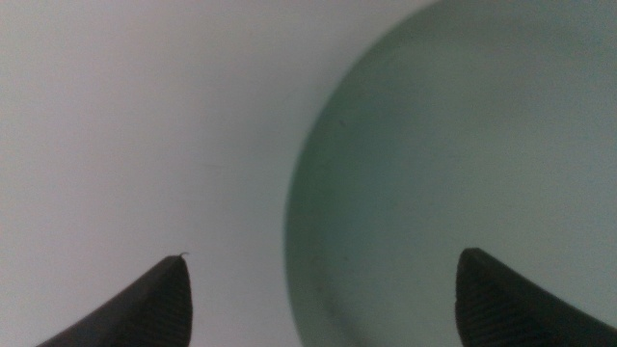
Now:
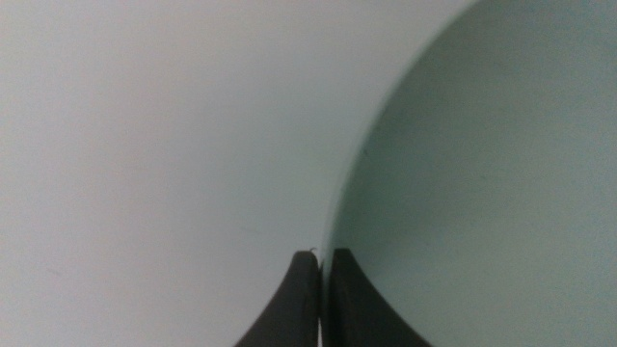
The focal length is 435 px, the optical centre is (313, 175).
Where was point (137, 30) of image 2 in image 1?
out of view
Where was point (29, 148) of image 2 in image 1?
[96, 132]
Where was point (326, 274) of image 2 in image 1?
on the gripper
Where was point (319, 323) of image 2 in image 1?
on the gripper
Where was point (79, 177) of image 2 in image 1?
[156, 168]
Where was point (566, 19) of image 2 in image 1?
out of view
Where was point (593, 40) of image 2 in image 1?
out of view
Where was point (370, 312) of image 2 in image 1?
on the gripper
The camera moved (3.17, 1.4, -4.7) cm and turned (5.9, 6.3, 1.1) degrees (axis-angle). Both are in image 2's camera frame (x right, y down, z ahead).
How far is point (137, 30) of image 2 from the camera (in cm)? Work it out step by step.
Same point in image 1: out of view, so can't triangulate
Depth by eye: about 20.5 cm
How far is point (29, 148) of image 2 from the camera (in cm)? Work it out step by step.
Same point in image 1: (96, 132)
Lens distortion: small
With the camera's turn undone = (96, 132) rotated by (-5.9, -6.3, -1.1) degrees = (33, 181)
Disparity in y = 181 - 148 = 33 px
Pixels from centre = 181 - 175 = 6 px
Depth = (focal length * move down - pixels from centre * move ahead) / disparity = (435 * 1.4 - 6 * (-4.7)) / 33 = (609 - (-28.2)) / 33 = 637.2 / 33 = 19.3 cm
